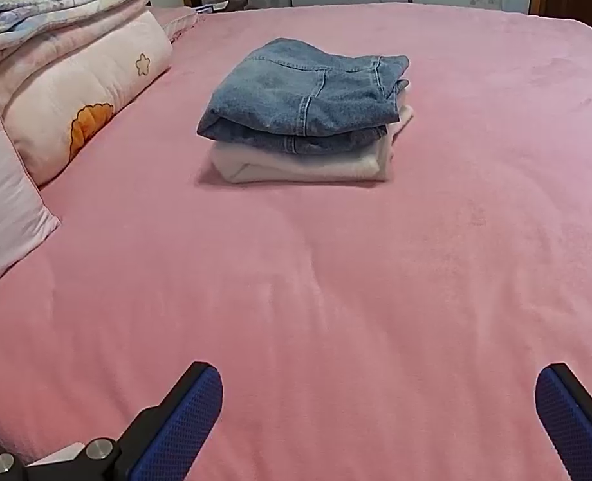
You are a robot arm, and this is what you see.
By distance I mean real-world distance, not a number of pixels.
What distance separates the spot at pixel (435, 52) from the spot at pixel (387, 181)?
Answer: 62.4 cm
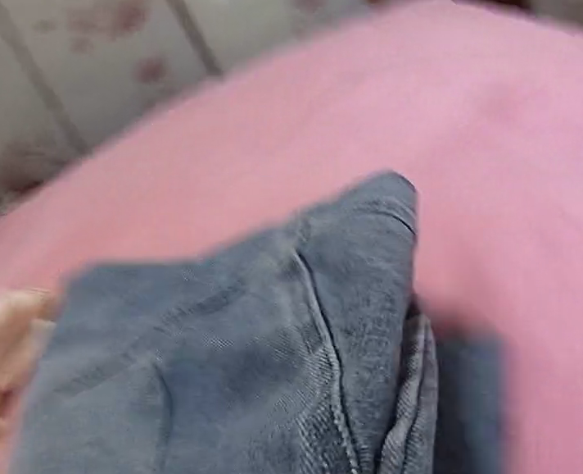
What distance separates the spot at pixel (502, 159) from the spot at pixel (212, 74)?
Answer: 187.0 cm
